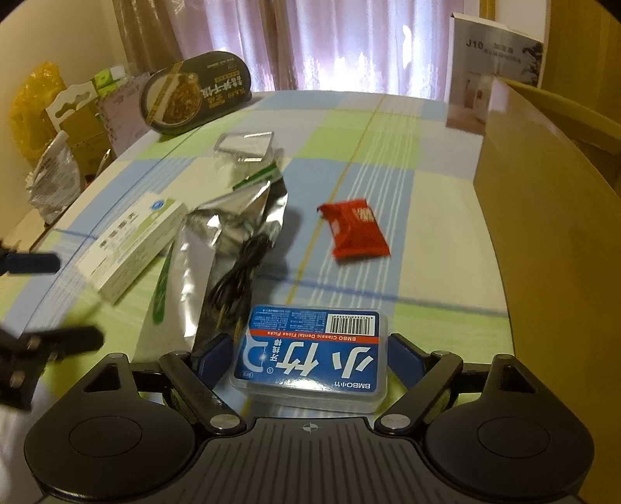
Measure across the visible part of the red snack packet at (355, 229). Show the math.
Actual size: about 3.8 cm
Edge pixels: (333, 237), (376, 223)
Size in pixels = sqrt((376 - 333)^2 + (237 - 223)^2) = 45 px
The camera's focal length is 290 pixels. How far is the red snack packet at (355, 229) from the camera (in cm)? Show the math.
Depth = focal length * actual size / size in pixels = 290 * 3.8 / 45 = 24.5 cm
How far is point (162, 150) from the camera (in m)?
0.409
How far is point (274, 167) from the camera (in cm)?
23.2
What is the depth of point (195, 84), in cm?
40.6
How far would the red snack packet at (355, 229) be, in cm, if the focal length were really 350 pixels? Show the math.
Depth = focal length * actual size / size in pixels = 350 * 3.8 / 45 = 29.6 cm
